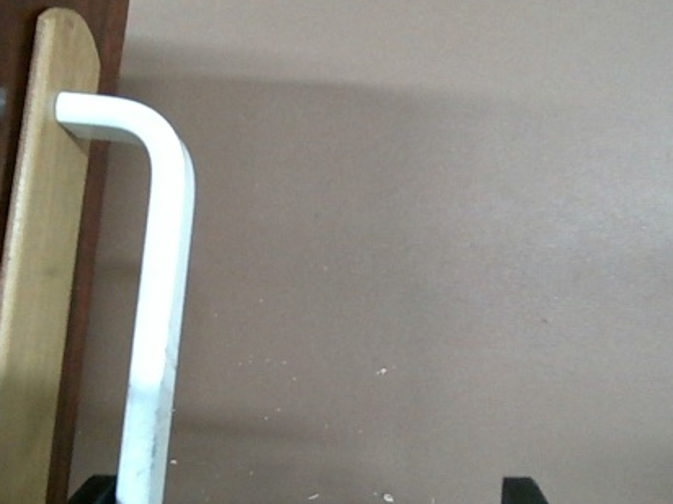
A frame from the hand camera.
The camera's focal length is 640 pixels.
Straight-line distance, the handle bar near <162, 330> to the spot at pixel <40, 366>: 35 millimetres.
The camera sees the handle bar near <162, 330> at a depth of 138 millimetres.
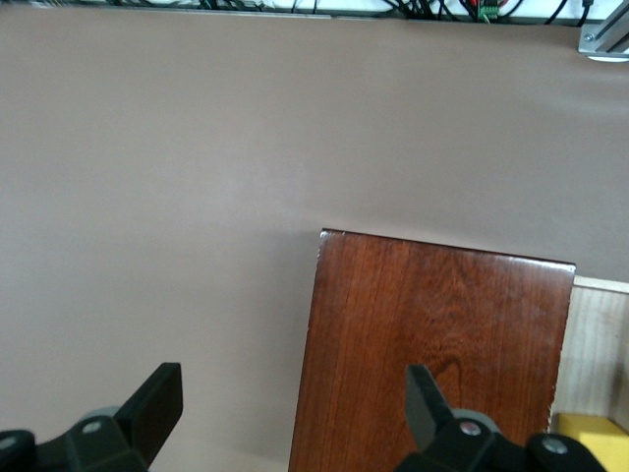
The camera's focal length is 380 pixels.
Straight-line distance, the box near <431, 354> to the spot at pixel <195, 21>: 675 millimetres.
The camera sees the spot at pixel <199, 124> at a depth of 675 millimetres.
